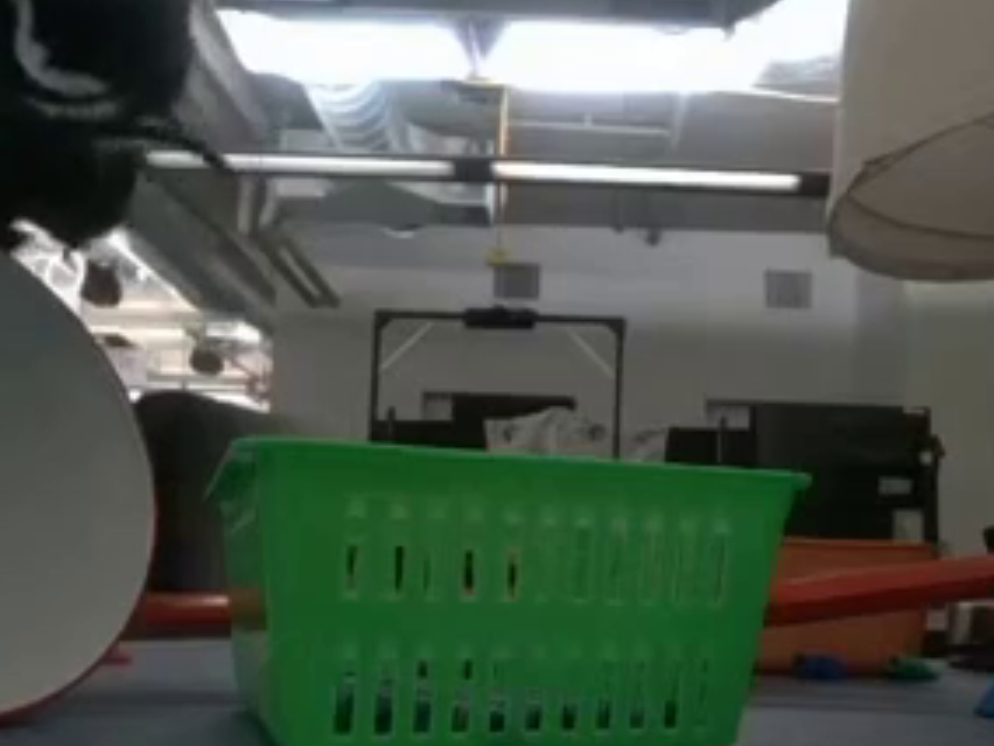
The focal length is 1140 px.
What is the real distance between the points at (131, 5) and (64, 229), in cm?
10.9
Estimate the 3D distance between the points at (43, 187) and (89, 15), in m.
0.080
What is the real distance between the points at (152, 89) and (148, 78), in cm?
0.8
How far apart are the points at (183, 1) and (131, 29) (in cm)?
3.0
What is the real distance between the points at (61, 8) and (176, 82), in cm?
5.9
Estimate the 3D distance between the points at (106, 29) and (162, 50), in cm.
2.6
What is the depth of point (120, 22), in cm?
52.3
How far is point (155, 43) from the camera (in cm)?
53.4
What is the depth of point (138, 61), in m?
0.536
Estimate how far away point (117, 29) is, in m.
0.523
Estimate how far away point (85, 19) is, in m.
0.515
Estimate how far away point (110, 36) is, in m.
0.523
